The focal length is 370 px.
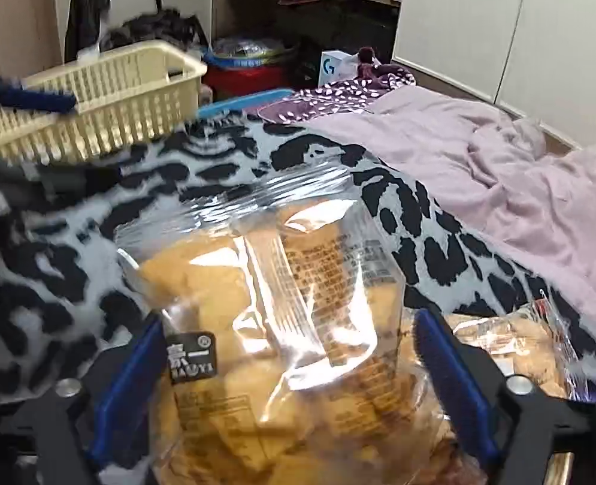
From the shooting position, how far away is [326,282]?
0.121 metres

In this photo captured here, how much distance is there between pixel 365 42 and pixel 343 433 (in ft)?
4.936

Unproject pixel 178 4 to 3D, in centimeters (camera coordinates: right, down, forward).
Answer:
(-75.7, -148.6, 188.4)

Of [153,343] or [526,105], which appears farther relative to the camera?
[526,105]

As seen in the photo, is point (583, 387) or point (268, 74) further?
point (268, 74)

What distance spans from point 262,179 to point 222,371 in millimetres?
195

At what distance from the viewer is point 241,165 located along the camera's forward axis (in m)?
0.295

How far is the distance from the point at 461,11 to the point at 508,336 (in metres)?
1.219

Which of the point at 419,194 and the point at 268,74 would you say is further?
the point at 268,74

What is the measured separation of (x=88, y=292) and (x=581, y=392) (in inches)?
11.23

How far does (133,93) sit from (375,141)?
0.476 meters

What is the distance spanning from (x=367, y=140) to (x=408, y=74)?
75.8cm

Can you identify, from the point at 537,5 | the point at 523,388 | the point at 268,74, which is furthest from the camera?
the point at 268,74

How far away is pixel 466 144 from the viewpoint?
0.719m

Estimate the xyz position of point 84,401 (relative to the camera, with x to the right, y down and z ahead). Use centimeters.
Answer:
(-4.7, 3.6, 6.7)

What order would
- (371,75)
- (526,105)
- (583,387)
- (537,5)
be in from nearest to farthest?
1. (583,387)
2. (537,5)
3. (526,105)
4. (371,75)

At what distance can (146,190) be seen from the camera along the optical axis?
0.854 feet

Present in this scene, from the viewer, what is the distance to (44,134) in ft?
0.812

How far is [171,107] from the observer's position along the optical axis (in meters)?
0.309

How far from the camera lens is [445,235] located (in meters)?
0.247

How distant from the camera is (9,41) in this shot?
1799mm

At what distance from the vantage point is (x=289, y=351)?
10.9 centimetres

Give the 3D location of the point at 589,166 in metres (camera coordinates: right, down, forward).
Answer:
(0.667, -0.157, 0.632)
